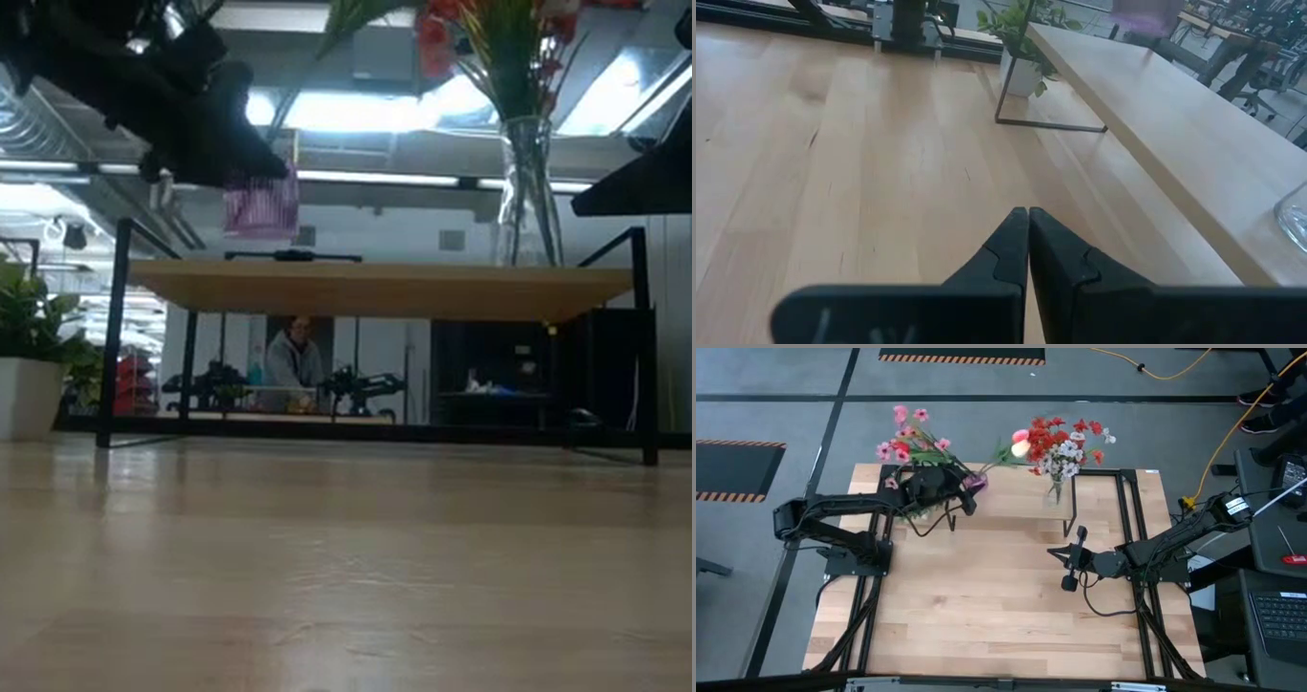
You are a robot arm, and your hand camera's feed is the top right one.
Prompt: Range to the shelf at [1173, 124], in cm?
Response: 24.3

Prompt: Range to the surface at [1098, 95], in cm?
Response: 24.8

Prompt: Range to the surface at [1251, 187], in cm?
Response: 19.2

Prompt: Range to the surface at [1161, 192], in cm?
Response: 43.6

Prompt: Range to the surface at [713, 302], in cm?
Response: 19.7

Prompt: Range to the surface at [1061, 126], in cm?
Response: 50.3

